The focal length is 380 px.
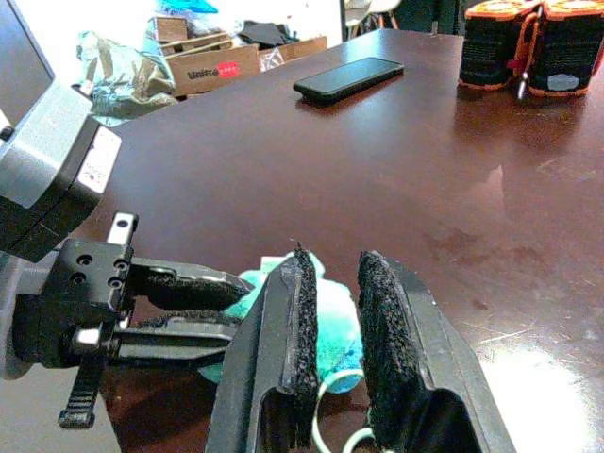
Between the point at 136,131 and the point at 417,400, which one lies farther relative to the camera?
the point at 136,131

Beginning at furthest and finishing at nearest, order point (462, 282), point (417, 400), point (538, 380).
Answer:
point (462, 282) → point (538, 380) → point (417, 400)

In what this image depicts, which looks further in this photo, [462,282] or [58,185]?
[462,282]

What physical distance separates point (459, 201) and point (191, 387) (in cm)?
22.3

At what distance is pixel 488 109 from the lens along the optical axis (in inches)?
16.29

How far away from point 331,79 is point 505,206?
325 millimetres

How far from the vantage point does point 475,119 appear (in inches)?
15.63

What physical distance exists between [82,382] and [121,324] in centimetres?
2.8

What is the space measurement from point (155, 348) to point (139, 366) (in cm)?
1.1

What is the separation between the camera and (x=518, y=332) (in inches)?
7.67

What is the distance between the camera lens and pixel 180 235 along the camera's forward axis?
1.005 feet

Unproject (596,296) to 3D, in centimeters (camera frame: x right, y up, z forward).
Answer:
(16.0, -4.0, 20.6)

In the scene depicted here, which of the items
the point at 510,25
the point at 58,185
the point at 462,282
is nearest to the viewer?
the point at 58,185

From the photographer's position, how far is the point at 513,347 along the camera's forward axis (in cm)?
18.8

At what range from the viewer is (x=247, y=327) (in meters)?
0.081

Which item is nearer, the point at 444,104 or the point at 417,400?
the point at 417,400

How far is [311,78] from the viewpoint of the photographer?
534mm

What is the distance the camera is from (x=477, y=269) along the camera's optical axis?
0.233m

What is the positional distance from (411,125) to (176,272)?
0.302m

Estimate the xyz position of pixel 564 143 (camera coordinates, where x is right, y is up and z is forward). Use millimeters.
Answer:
(234, 68, 336)

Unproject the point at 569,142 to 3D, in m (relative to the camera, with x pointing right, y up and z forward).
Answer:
(0.238, 0.069, 0.337)

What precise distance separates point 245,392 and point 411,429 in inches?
1.24

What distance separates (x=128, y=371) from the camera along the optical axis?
0.206 metres
